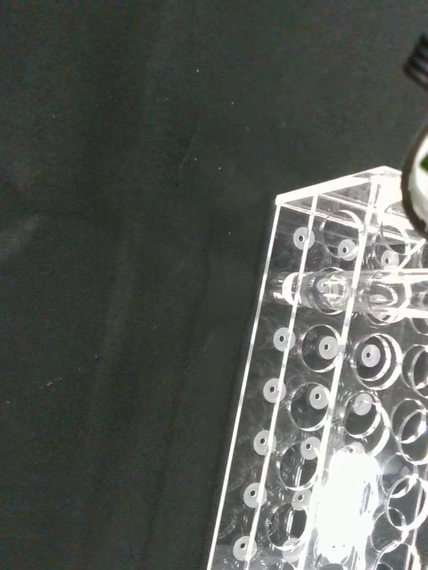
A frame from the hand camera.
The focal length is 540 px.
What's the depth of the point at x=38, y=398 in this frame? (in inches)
8.6
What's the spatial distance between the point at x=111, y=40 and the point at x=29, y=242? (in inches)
3.5
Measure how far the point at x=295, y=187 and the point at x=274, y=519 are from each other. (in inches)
5.9
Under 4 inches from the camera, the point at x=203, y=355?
No.
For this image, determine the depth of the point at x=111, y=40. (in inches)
8.8
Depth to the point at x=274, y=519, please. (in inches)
9.3
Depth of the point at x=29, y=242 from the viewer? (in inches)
8.4
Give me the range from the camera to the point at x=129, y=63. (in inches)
8.9
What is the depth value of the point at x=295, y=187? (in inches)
10.1
